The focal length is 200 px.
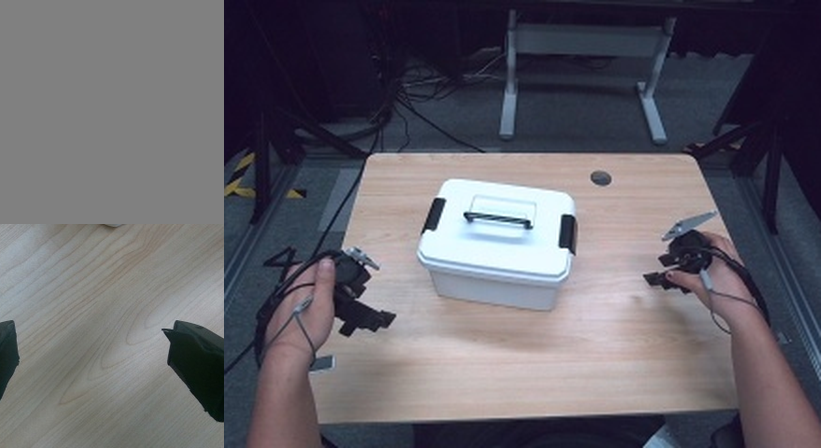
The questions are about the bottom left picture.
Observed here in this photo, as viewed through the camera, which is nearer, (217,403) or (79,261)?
(217,403)

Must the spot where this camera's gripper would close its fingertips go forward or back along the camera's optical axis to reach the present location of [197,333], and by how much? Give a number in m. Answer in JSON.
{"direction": "back", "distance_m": 0.020}

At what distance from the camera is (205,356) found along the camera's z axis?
0.084 meters

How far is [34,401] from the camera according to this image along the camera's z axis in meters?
0.167

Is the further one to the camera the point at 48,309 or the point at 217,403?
the point at 48,309

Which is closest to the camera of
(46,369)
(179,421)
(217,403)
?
(217,403)

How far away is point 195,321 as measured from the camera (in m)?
0.201

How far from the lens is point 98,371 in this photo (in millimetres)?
180

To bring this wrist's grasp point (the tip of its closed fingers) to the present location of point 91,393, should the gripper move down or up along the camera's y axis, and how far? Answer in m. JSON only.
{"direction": "down", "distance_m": 0.049}

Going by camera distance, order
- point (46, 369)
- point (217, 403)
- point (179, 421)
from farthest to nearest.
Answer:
point (179, 421) > point (46, 369) > point (217, 403)

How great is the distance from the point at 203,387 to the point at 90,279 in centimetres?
12.9

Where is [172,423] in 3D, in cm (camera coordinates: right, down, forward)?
(5.4, 7.9, 19.4)

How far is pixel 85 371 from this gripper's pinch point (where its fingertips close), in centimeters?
7.4

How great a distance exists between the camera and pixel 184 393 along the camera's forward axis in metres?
0.197

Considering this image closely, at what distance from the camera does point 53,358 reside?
0.562ft

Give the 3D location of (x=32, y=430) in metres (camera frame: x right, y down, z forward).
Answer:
(-0.069, 0.082, 0.166)

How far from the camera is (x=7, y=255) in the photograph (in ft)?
0.536

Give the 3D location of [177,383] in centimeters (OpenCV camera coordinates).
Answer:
(5.8, 4.3, 19.6)

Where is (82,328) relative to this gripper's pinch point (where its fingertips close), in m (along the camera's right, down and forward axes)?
(-0.018, -0.008, 0.066)

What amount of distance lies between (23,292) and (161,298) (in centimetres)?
12.4

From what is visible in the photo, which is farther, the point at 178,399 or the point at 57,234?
the point at 178,399

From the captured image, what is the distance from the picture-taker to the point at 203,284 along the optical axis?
0.667 ft

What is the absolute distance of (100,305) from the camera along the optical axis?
0.595 ft

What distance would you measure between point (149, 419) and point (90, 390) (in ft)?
0.194

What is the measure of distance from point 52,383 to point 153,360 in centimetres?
9.2

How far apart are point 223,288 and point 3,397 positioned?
0.223 metres

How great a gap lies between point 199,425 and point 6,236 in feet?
0.796
